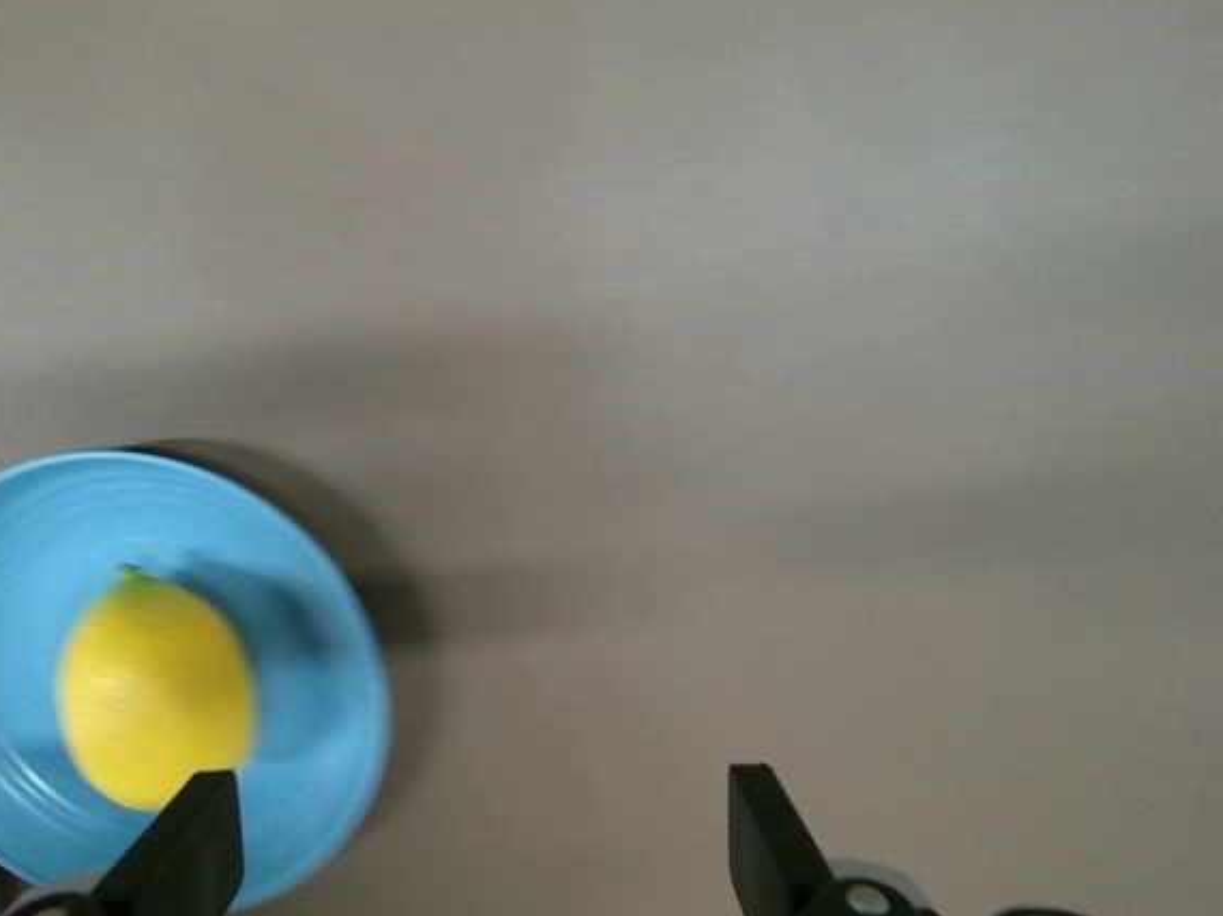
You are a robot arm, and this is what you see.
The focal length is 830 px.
<question>Jaw opening for the yellow-orange lemon in cm?</question>
<answer>Looks like 7.4 cm.</answer>
<question>How far are the blue plate at [1, 580] and the yellow-orange lemon at [157, 693] from each other in cm?</question>
<answer>10.0 cm or so.</answer>
